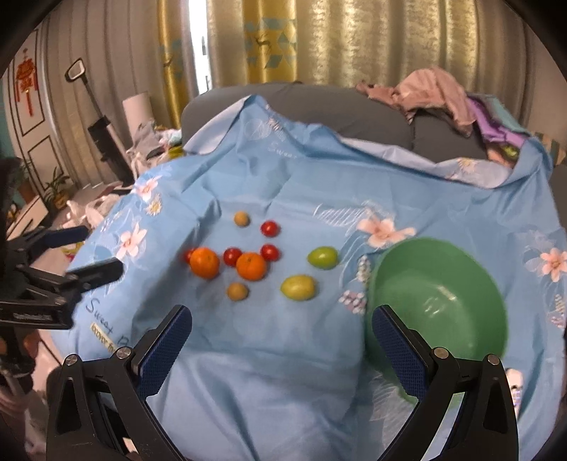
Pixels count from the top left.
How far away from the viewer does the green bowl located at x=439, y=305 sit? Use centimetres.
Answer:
25 centimetres
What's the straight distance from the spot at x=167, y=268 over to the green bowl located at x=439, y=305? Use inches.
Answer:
16 inches
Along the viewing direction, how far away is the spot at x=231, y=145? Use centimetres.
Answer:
59 centimetres
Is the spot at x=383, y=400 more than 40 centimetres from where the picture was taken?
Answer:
no
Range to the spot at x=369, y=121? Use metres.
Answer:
0.51 metres
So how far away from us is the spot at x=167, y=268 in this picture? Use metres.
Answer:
0.29 metres
